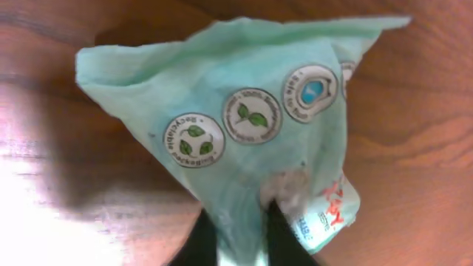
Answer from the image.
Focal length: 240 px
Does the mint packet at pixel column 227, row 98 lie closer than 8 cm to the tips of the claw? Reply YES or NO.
YES
